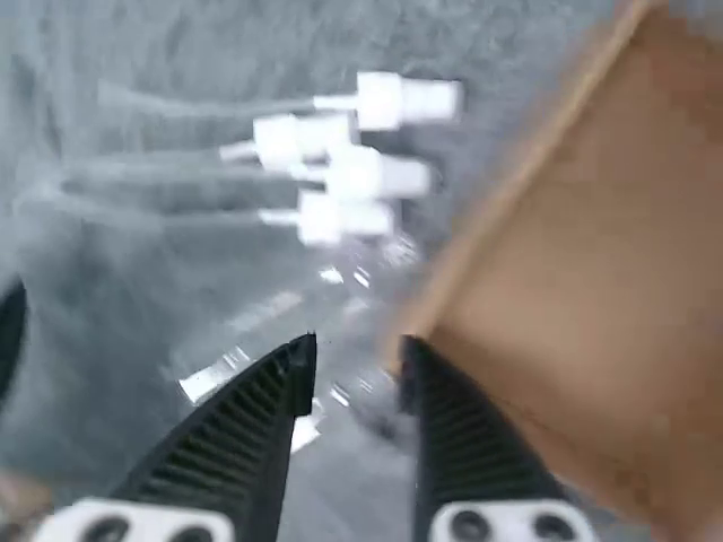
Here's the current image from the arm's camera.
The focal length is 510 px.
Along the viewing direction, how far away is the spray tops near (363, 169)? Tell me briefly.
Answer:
That's 22.7 cm.
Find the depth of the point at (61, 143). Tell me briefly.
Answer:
About 23.1 cm.
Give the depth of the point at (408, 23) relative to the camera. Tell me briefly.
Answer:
The camera is 22.2 cm from the point at (408, 23).
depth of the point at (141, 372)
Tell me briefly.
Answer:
Roughly 24.9 cm from the viewpoint.
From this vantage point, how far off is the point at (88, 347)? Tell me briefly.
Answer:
Estimated at 24.8 cm.
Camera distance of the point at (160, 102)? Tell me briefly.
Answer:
Close to 22.7 cm.
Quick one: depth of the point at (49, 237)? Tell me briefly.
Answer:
Roughly 23.9 cm.
